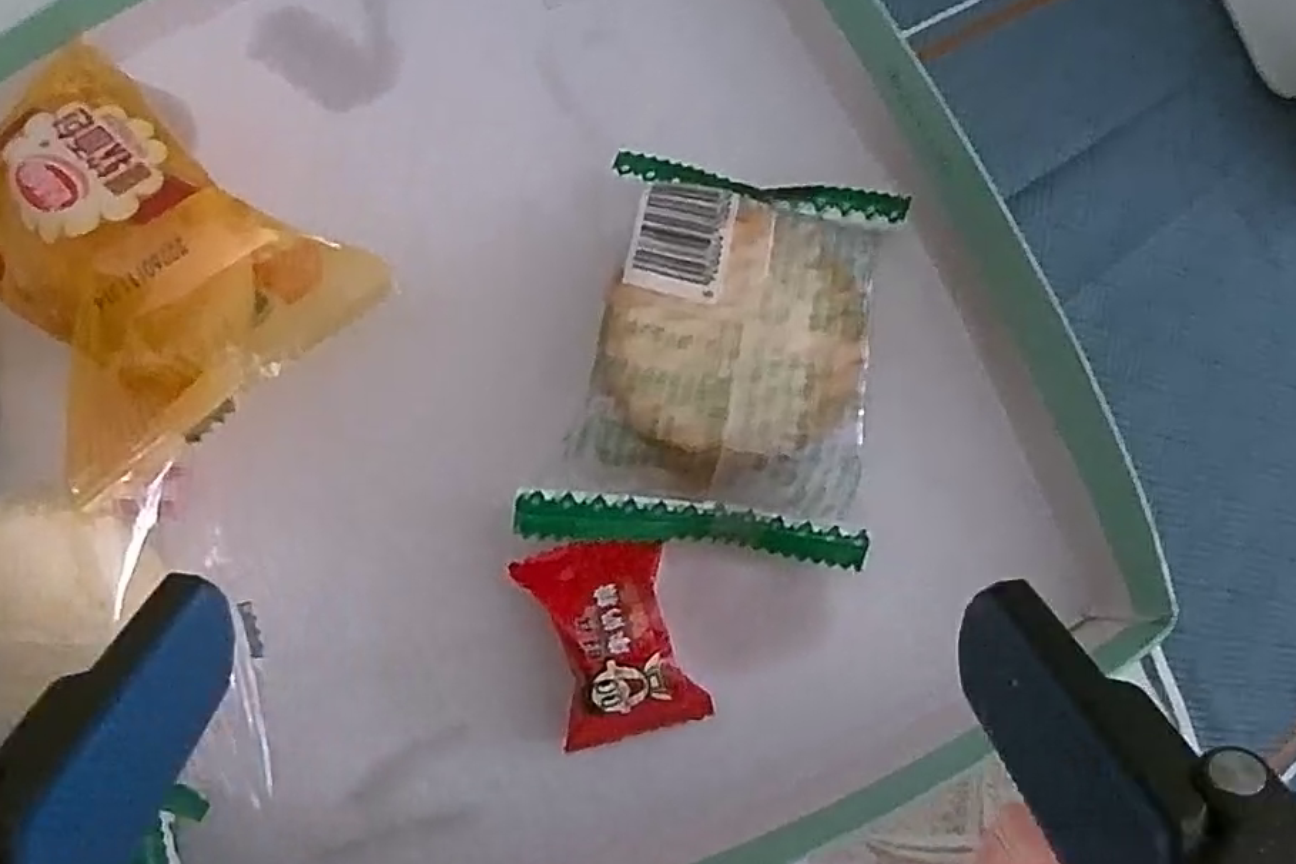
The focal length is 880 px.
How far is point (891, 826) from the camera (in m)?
0.15
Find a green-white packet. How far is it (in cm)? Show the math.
Location: (719, 424)
Endpoints: (688, 539), (733, 179)
Apparent span = √((733 − 688)² + (539 − 179)²) = 363 px
Actual span ≈ 6.8 cm
Depth = focal length × actual span / apparent span = 880 × 6.8 / 363 = 16.5 cm
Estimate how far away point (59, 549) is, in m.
0.14
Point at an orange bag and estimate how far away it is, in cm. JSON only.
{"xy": [86, 217], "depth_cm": 14.0}
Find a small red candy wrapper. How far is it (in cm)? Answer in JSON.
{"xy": [592, 590], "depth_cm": 15.4}
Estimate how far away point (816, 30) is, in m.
0.19
